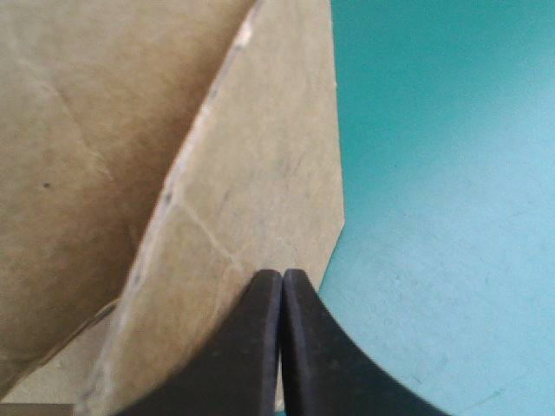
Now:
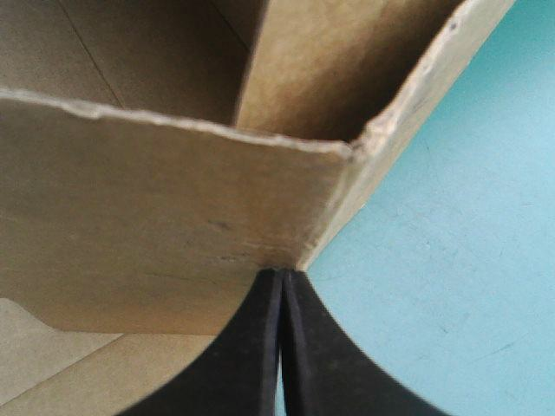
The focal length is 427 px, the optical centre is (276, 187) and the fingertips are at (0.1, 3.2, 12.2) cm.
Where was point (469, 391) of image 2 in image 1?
out of view
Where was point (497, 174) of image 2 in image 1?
[480, 183]
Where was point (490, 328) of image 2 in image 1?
[474, 372]
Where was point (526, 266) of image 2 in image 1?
[520, 291]
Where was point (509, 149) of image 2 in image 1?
[493, 150]
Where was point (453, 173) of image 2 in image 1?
[427, 190]
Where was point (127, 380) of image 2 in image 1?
out of view
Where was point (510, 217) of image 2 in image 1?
[498, 234]
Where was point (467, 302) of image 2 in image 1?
[446, 343]
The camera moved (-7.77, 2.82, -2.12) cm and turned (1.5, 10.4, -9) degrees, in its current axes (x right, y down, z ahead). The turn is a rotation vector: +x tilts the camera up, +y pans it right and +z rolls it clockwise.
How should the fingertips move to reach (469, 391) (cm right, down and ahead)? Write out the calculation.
Same point in image 1: out of view, so can't triangulate
Depth: about 22.5 cm
Right of the camera: about 10.0 cm
Down from the camera: about 10.6 cm
Offset = (right, down, depth) - fingertips = (10.0, 10.6, 22.5) - (0.1, 3.2, 12.2) = (9.9, 7.4, 10.3) cm
Between the fingers? no
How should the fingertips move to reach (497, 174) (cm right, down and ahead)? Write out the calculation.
Same point in image 1: (480, 183)
Lens distortion: small
With the camera's turn undone = (480, 183) rotated by (-1.5, -10.4, 9) degrees = (389, 218)
Disparity in x = 389 - 497 = -108 px
Pixels from centre = 389 - 276 = 113 px
Depth = (focal length * move right - pixels from centre * move ahead) / disparity = (427 * (-7.77) - 113 * (-2.12)) / (-108) = (-3317.79 - (-239.56)) / (-108) = -3078.23 / (-108) = 28.5 cm
Right of the camera: about 14.6 cm
Down from the camera: about -0.9 cm
Offset = (right, down, depth) - fingertips = (14.6, -0.9, 28.5) - (0.1, 3.2, 12.2) = (14.5, -4.1, 16.3) cm
Between the fingers? no
